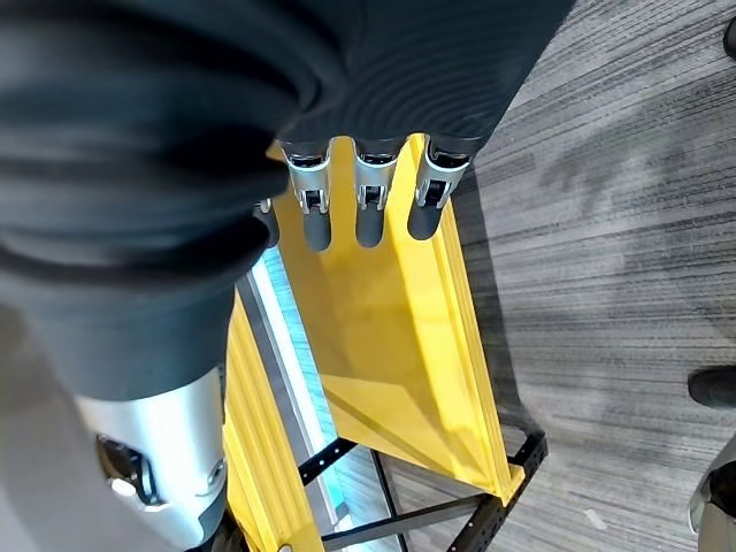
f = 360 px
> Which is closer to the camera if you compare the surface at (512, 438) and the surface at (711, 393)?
surface at (711, 393)
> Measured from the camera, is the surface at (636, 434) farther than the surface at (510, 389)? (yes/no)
No.
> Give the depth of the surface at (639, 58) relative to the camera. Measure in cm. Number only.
44.7
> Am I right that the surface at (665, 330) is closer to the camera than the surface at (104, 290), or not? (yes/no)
No.
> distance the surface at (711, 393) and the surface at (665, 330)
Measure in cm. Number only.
9.6
